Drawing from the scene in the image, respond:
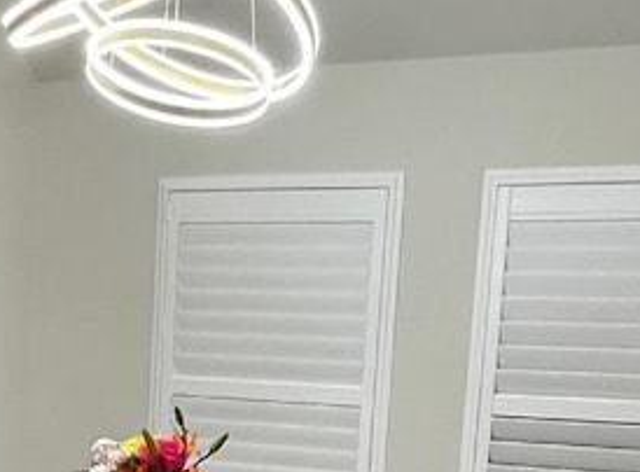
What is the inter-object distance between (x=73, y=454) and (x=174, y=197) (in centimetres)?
114

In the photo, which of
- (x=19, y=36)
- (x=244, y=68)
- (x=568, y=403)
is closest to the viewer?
(x=19, y=36)

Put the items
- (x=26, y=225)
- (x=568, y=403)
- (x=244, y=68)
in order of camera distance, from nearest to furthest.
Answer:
1. (x=244, y=68)
2. (x=568, y=403)
3. (x=26, y=225)

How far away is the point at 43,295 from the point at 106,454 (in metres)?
2.08

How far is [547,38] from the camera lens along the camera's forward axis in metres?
3.67

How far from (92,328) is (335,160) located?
1196 mm

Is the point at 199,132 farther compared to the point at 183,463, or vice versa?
the point at 199,132

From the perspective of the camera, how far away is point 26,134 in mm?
4225

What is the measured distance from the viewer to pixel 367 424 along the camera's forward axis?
12.3ft

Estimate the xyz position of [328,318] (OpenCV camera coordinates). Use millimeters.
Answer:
(28, 312, 3841)

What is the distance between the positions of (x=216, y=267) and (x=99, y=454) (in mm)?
1782

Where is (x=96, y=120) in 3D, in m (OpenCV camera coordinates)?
(-0.91, -0.47, 4.15)

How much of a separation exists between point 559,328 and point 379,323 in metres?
0.62

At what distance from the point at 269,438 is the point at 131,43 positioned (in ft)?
6.17

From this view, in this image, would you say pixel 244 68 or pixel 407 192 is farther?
pixel 407 192

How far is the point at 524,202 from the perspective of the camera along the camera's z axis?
3.66m

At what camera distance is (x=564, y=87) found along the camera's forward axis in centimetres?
368

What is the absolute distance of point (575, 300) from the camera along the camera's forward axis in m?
3.57

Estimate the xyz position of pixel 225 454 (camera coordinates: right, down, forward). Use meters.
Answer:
(-0.37, 0.85, 3.91)

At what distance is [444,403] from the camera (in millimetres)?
3688

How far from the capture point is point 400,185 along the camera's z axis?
3.80 metres

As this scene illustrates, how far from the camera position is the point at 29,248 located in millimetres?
4203
